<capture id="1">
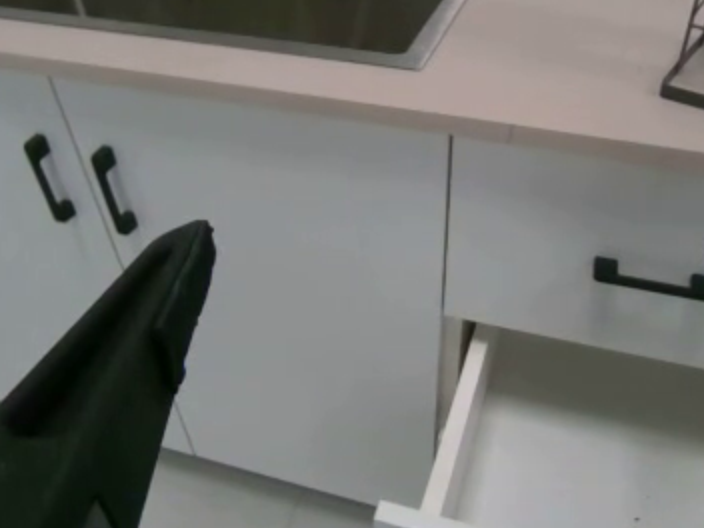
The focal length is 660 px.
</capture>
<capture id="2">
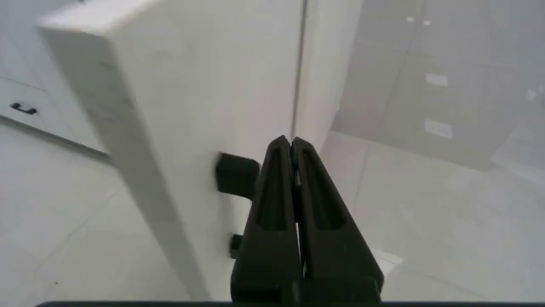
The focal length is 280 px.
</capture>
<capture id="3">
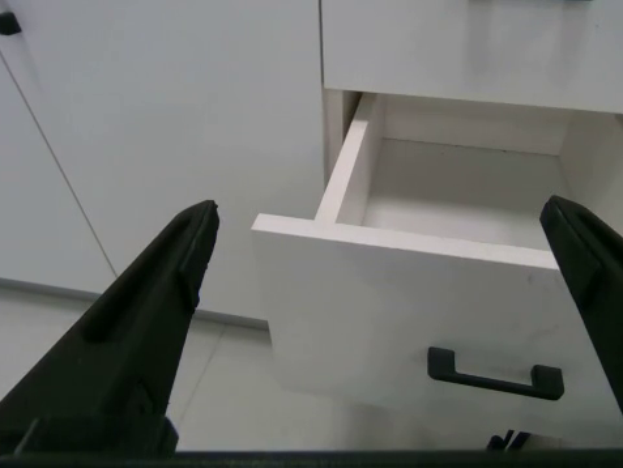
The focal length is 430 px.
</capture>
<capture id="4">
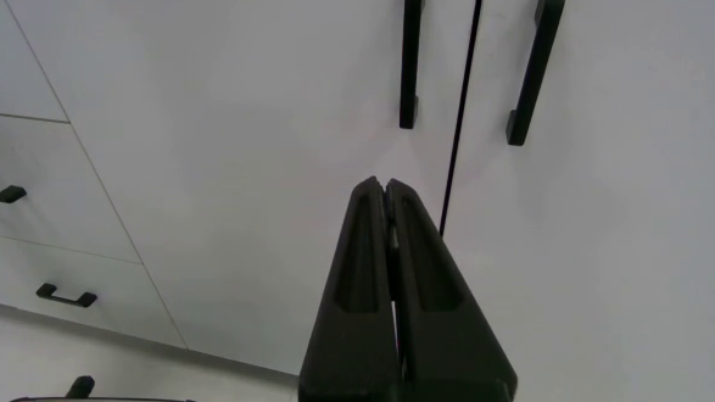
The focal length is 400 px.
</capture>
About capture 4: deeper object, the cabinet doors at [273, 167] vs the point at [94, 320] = the point at [94, 320]
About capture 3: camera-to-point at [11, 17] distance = 49.1cm
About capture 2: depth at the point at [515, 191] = 84.7cm
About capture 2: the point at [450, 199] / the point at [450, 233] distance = 11.8cm
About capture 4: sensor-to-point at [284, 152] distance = 35.2cm
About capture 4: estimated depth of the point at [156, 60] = 33.0cm
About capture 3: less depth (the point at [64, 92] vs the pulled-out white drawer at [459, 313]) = the pulled-out white drawer at [459, 313]
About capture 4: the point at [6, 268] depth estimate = 65.7cm
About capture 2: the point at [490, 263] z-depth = 71.9cm
